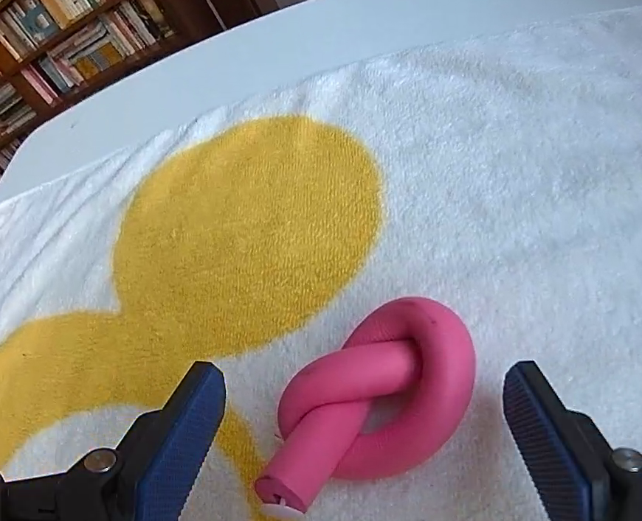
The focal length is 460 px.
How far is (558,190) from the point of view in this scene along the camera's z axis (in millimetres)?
152

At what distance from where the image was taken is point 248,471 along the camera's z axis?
0.462ft

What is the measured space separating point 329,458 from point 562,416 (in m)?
0.06

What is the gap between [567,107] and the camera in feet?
0.56

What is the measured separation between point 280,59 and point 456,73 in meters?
0.13

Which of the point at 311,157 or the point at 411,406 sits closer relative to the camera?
the point at 411,406

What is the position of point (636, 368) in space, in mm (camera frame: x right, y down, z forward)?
(93, 33, 109)

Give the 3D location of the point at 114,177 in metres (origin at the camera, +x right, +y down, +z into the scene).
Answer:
(-0.143, -0.055, 0.285)

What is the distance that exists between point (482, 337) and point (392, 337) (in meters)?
0.03

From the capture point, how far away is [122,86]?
1.324 feet

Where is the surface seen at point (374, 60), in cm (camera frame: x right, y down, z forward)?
(3.0, -11.7, 24.4)

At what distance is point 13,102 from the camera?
5.013ft

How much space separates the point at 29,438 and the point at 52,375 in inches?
1.49

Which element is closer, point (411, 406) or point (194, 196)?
point (411, 406)

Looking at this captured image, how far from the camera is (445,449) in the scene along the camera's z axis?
0.12 metres

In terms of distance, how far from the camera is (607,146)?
0.500 ft

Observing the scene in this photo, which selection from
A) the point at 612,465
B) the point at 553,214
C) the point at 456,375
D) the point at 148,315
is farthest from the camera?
the point at 148,315

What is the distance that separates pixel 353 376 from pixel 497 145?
0.386 ft

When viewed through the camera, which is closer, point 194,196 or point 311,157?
point 311,157

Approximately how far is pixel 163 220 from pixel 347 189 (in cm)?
10.5

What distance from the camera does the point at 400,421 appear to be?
0.375ft

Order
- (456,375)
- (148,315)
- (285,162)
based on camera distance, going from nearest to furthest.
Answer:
1. (456,375)
2. (148,315)
3. (285,162)

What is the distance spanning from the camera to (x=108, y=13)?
126.0 cm
